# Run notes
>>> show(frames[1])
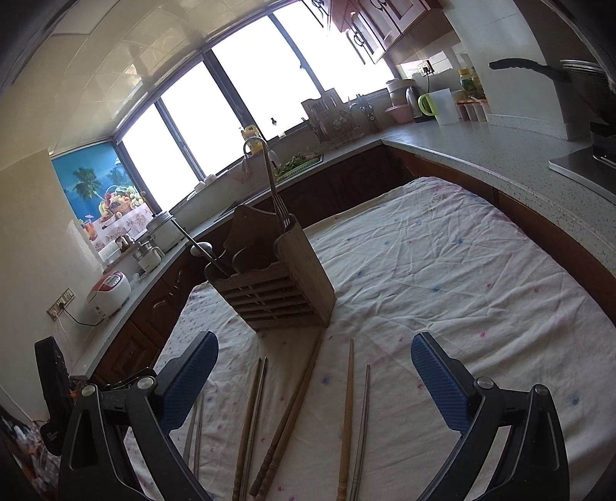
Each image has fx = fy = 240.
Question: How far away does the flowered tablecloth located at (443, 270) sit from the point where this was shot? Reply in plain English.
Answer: Around 11.2 in.

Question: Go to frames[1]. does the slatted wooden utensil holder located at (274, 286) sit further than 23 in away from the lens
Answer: No.

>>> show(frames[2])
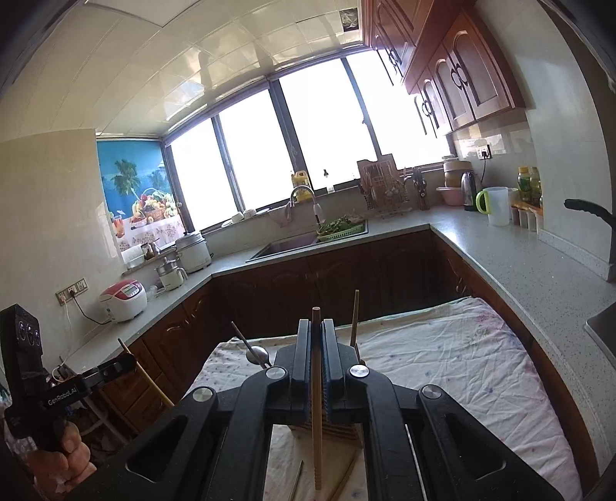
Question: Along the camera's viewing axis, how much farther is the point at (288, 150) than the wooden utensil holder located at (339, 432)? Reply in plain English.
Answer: About 61.7 in.

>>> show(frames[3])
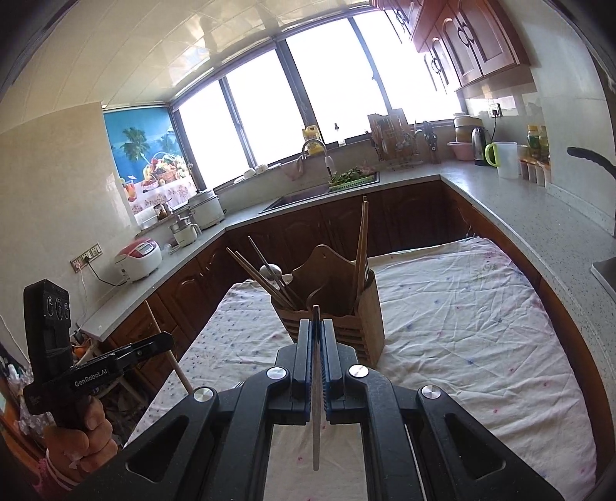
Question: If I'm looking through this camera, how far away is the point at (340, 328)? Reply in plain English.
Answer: The depth is 12.3 in.

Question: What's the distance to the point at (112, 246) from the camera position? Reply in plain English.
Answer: 47.2 in.

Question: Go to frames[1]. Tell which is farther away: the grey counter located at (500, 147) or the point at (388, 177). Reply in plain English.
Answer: That would be the point at (388, 177).

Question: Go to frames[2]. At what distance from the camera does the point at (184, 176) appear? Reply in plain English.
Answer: The point at (184, 176) sits about 83.6 in away.

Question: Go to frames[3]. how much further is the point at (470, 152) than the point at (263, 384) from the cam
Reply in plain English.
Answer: I'd say 40.3 in.

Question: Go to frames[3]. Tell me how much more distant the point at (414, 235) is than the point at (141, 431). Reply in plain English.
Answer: 38.7 in farther.

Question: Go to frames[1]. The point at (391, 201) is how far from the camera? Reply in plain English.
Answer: Maybe 20.8 in.

